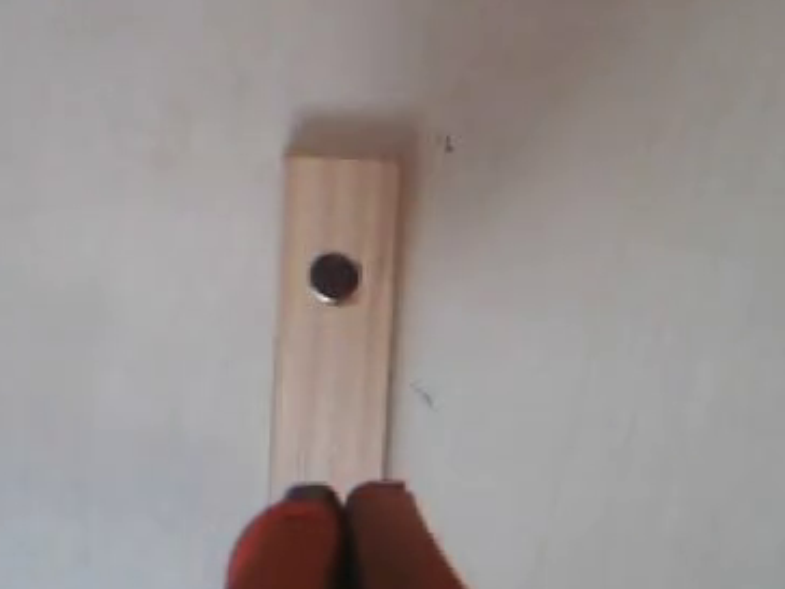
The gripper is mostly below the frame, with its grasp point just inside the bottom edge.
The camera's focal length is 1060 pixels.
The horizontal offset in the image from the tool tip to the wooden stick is 0.1 inches to the left.
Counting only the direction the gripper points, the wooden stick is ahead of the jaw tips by 2.0 inches.
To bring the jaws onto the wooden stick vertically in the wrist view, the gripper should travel 0.1 inches up.
